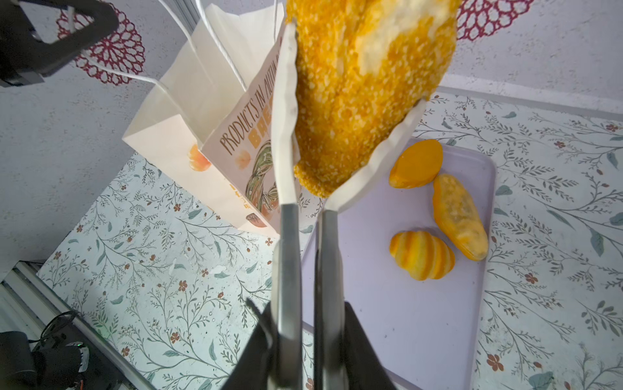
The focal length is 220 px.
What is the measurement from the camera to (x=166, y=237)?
463 mm

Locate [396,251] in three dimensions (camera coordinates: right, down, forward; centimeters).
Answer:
(13.7, 9.1, 34.6)

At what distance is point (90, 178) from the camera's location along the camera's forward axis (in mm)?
580

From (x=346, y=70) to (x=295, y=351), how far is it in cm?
10.6

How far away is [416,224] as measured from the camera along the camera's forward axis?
0.380 meters

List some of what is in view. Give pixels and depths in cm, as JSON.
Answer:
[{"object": "ribbed roll", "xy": [421, 254], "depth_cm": 31.7}, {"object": "tray", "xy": [404, 321], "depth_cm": 32.5}, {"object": "large oval loaf", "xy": [354, 84], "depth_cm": 10.2}, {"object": "long roll", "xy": [460, 216], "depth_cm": 33.8}]

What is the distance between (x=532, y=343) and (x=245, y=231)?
46.7cm

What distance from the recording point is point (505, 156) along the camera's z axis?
0.409 meters

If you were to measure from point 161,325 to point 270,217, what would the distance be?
0.288 meters

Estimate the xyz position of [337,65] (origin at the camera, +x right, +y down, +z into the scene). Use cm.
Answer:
(1.3, -5.4, 10.0)

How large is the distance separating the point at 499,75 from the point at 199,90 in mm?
591

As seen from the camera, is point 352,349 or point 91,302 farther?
point 91,302

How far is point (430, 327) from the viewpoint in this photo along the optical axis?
0.317 meters

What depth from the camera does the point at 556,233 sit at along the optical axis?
341mm

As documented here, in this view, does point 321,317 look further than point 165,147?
No

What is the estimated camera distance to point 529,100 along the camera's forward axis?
0.465 m

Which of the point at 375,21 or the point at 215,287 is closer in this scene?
the point at 375,21

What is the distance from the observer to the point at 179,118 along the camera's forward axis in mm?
204
